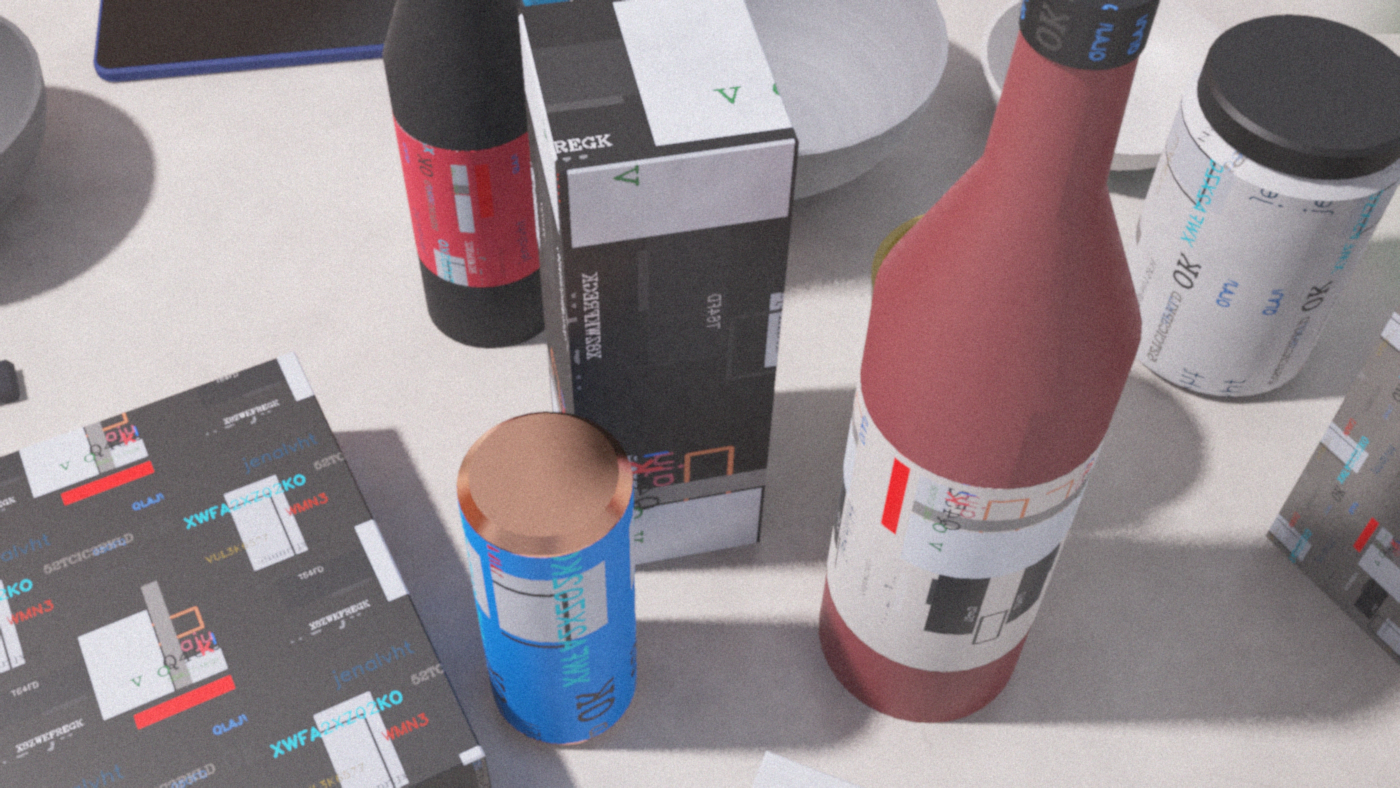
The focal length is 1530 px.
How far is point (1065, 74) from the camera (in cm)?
35.0
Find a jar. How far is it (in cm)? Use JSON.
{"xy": [1264, 201], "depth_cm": 56.2}
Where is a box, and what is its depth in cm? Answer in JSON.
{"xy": [663, 248], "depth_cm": 45.8}
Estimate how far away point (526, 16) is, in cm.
46.7
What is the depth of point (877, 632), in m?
0.520
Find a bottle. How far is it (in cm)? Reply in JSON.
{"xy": [988, 382], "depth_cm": 40.7}
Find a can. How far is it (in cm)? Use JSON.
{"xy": [553, 572], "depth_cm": 45.2}
